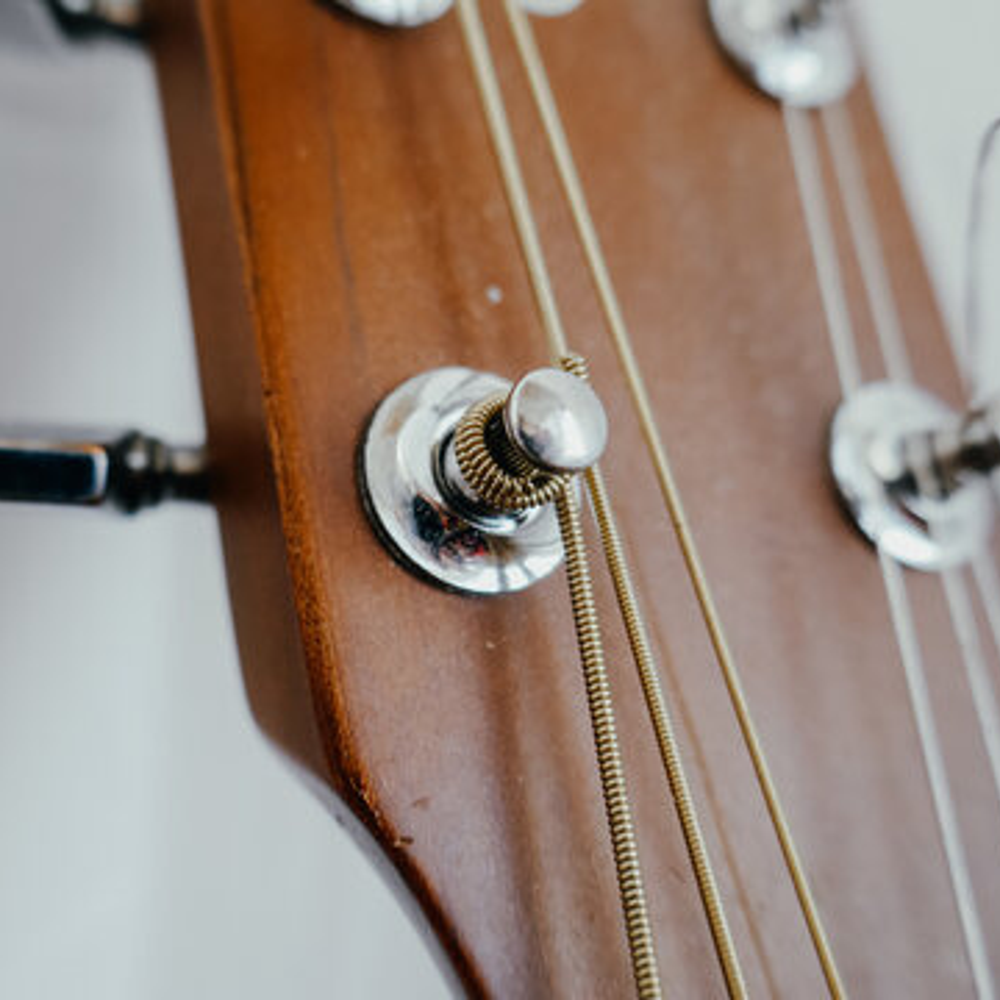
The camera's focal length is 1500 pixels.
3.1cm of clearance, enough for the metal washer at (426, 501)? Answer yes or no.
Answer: Yes.
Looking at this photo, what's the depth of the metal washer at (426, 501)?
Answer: 10cm.
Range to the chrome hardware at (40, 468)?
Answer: 10cm.
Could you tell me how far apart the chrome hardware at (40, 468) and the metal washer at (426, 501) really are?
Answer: 3cm.
